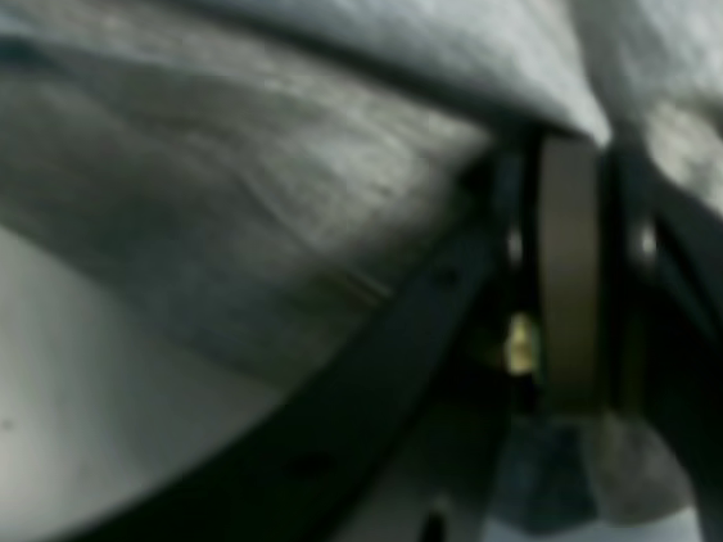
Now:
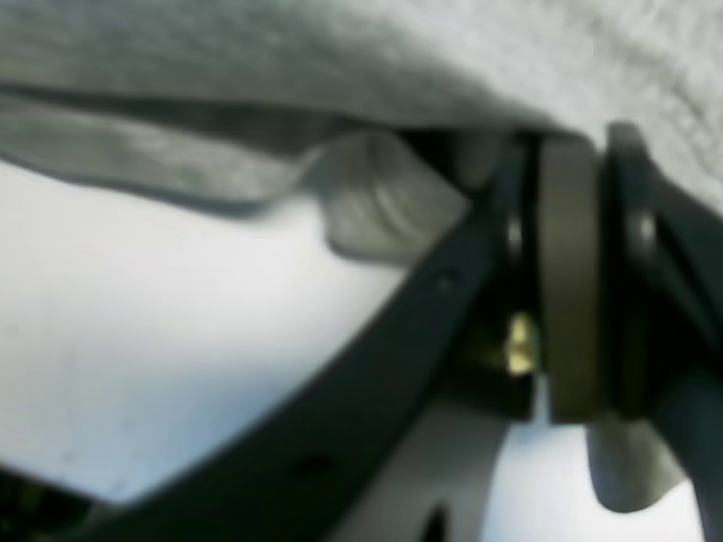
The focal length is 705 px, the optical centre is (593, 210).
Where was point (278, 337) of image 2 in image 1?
hidden
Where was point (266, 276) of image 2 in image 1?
hidden
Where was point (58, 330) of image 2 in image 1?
out of view
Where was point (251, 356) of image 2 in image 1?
hidden
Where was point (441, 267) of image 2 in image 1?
on the gripper
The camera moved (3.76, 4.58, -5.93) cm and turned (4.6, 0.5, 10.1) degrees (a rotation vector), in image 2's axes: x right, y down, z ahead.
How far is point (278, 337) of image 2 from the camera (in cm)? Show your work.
Same point in image 1: hidden, so can't triangulate
Depth by eye ≈ 19.4 cm
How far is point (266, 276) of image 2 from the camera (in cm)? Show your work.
Same point in image 1: hidden, so can't triangulate
Depth by eye ≈ 19.4 cm
